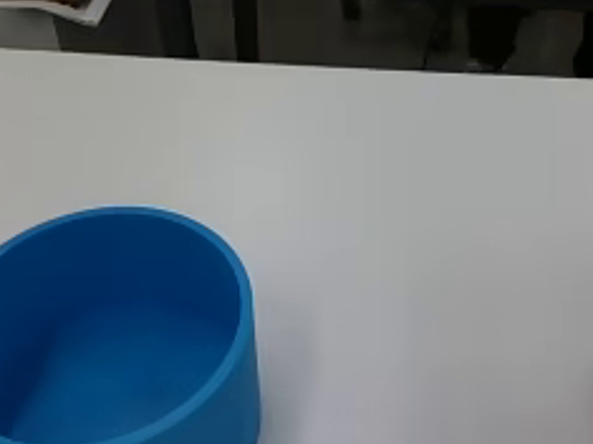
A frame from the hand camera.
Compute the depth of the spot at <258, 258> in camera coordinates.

That's 57.4 cm.

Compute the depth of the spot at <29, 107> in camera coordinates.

That's 71.6 cm.

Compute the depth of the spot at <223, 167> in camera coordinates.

That's 65.3 cm.

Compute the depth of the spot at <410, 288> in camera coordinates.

That's 55.3 cm.

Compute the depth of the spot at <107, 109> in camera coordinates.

That's 71.4 cm.

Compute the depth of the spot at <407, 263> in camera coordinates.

That's 57.1 cm.

